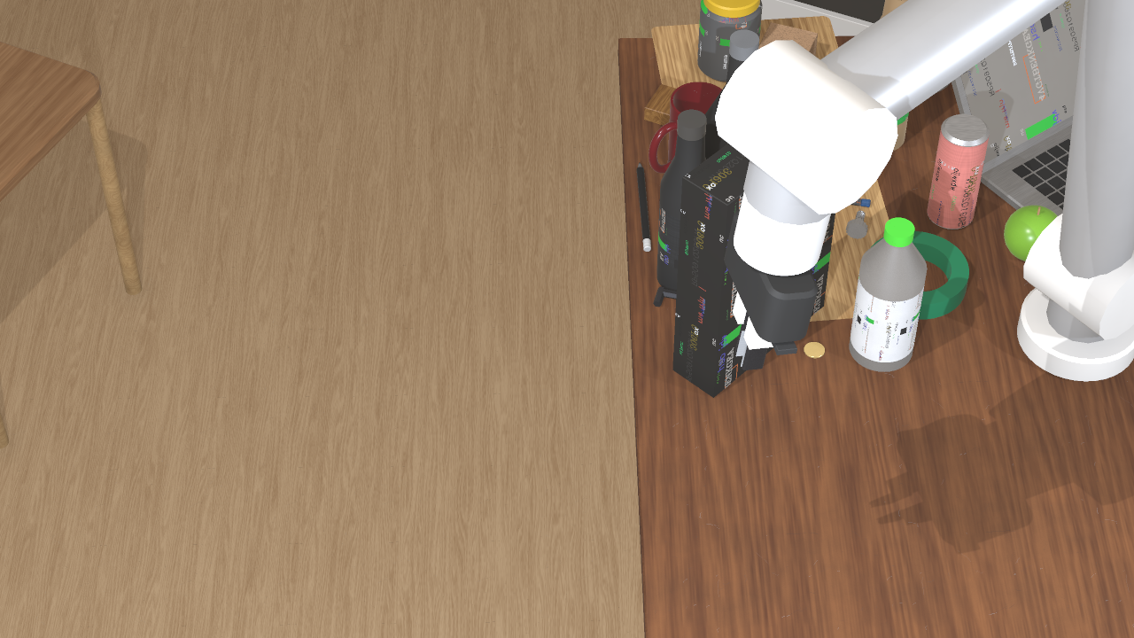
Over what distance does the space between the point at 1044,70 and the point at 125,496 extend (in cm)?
160.0

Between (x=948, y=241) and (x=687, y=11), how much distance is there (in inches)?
72.85

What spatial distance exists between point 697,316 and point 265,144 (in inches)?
72.98

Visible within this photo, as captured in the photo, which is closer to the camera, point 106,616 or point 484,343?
point 106,616

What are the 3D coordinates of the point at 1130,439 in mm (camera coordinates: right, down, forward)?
(584, 124, 2148)

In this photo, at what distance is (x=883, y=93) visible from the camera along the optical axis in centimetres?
161.7

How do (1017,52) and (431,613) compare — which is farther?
(431,613)

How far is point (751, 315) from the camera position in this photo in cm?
172.4

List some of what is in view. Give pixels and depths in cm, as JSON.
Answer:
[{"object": "pen", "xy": [643, 208], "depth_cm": 237.5}, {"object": "coin", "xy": [814, 350], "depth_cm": 223.2}]

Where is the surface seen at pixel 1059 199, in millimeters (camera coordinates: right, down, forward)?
(564, -137, 2377)

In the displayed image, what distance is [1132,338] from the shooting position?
7.213ft

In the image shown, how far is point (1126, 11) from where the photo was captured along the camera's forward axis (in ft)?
6.003

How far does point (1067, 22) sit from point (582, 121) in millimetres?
1523

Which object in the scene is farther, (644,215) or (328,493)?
(328,493)

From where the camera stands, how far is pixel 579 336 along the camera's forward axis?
348.4 cm

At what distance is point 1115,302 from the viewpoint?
2.117 metres

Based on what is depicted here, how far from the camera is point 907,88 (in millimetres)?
1628

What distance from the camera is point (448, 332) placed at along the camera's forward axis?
3.490 m
